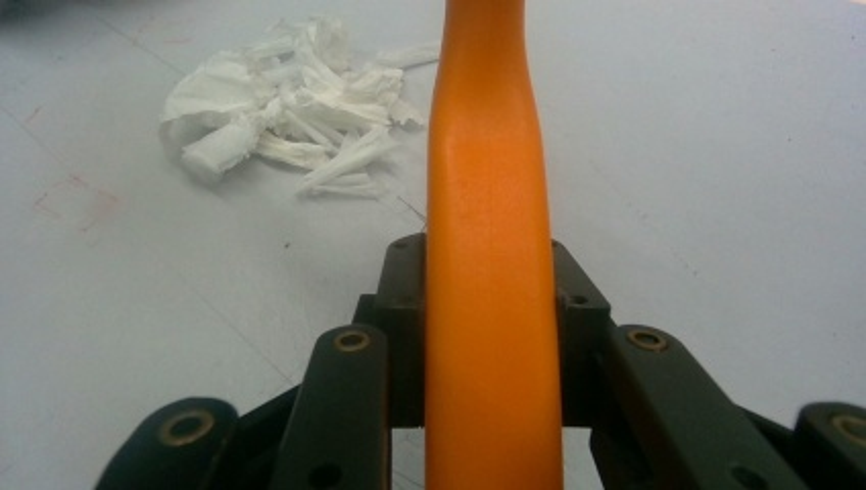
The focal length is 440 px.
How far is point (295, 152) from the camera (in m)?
0.239
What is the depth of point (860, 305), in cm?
18.6
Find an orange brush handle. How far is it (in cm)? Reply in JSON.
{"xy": [495, 421], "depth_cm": 7.2}
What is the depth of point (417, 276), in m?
0.090
